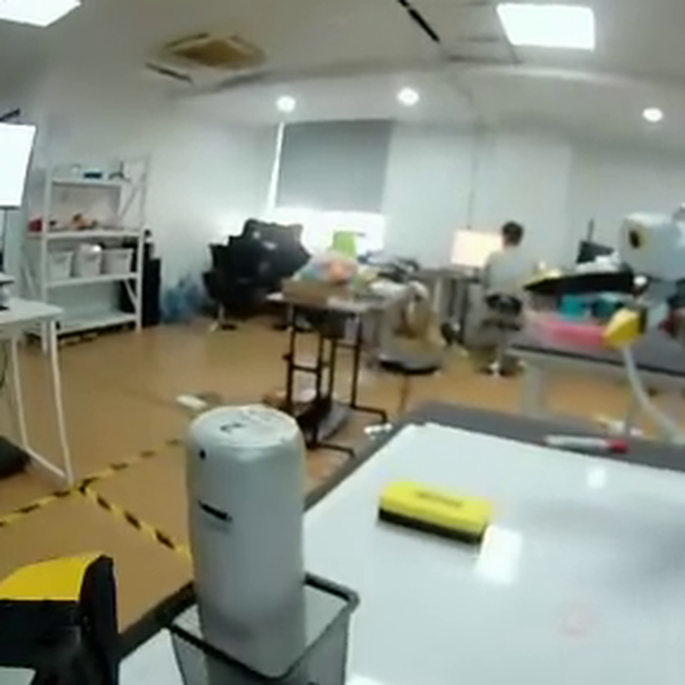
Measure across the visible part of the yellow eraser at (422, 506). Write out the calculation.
Physical size ~ 10.9 cm
Opposite edges: (382, 496), (489, 525)
Size in the image = sqrt((489 - 382)**2 + (525 - 496)**2) = 111 px
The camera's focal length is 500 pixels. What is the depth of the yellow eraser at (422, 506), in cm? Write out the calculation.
Distance from the camera = focal length * physical size / size in the image = 500 * 10.9 / 111 = 49.1 cm
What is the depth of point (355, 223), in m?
5.336
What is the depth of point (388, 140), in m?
5.117
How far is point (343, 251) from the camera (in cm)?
245.3
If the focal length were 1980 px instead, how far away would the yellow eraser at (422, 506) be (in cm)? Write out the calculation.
Distance from the camera = focal length * physical size / size in the image = 1980 * 10.9 / 111 = 194.4 cm
